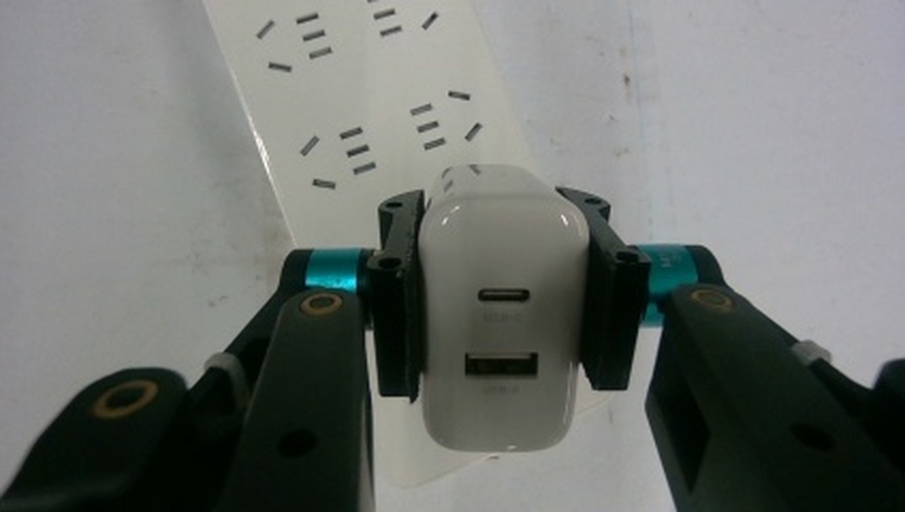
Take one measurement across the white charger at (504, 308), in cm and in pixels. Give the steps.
Actual size ≈ 3.0 cm
Opposite edges: (427, 308), (581, 308)
Size in the image = 581 - 427 = 154 px
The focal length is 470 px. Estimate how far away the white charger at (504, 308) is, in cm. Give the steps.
Depth = focal length × actual size / size in the image = 470 × 3.0 / 154 = 9.2 cm
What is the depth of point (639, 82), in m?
0.203
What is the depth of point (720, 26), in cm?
21.0
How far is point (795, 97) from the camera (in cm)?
21.2
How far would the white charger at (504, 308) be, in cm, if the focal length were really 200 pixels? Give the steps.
Depth = focal length × actual size / size in the image = 200 × 3.0 / 154 = 3.9 cm
